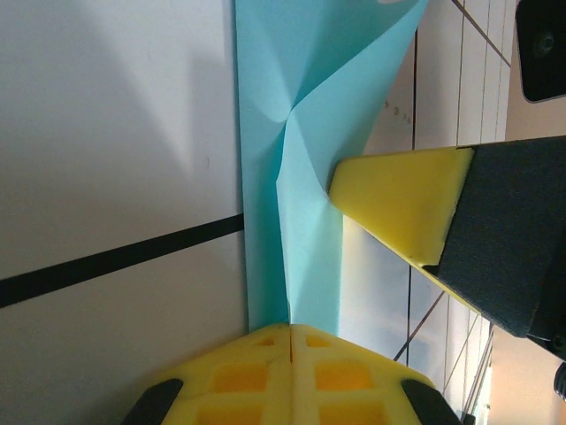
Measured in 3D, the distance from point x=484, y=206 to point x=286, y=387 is 68 mm.
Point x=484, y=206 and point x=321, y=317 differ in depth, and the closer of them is point x=484, y=206.
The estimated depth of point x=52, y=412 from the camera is 56 mm.
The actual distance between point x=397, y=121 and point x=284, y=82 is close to 89 mm.
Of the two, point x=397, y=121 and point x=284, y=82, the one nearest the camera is point x=284, y=82.
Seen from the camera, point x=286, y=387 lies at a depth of 62 mm.
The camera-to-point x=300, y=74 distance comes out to 93 mm.
